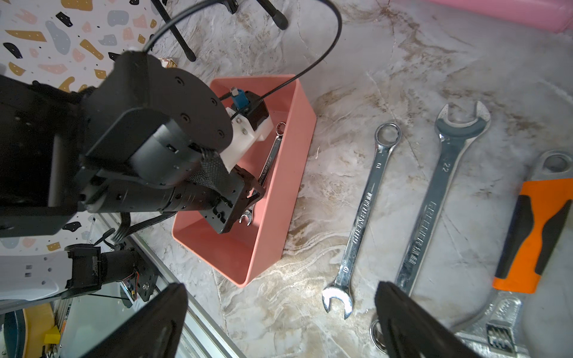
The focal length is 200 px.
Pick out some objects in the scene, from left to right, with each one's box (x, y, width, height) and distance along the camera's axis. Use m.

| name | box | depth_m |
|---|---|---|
| pink plastic bin | [172, 75, 144, 212] | 0.236 |
| silver combination wrench | [322, 122, 79, 198] | 0.245 |
| silver combination wrench | [370, 101, 121, 252] | 0.208 |

